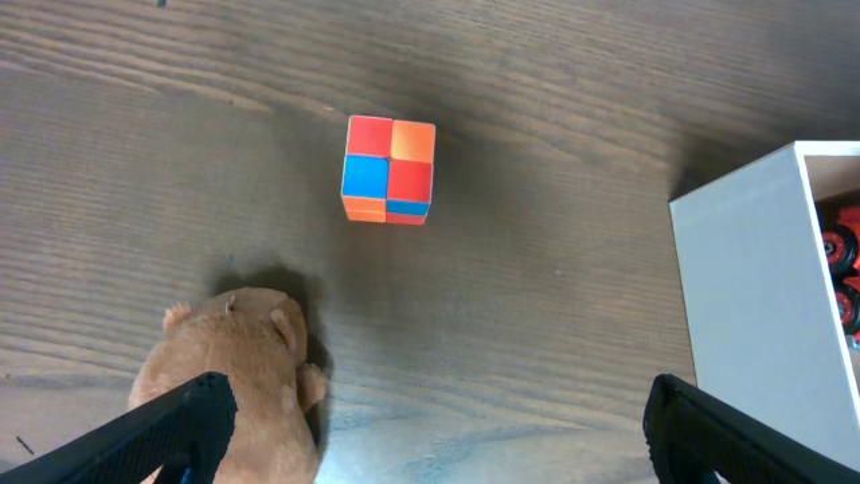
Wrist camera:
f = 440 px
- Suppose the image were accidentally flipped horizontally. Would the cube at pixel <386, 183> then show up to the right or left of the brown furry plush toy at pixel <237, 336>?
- left
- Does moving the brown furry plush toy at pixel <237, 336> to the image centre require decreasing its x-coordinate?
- no
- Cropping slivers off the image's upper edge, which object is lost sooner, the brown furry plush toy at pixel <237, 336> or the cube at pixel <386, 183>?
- the cube
